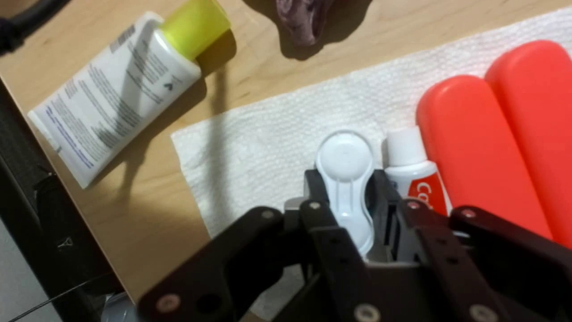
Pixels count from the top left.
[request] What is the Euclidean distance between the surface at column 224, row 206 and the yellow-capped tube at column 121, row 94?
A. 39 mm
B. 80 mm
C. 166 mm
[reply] B.
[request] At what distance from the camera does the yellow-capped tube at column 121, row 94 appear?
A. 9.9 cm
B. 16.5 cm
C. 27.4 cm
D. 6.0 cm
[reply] B.
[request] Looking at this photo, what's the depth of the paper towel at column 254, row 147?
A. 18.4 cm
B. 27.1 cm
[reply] A.
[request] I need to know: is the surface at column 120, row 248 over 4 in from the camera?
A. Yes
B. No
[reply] A.
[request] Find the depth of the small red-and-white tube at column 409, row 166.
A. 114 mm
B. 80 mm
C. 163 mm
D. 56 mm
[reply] C.
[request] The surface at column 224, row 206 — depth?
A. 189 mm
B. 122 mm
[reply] A.
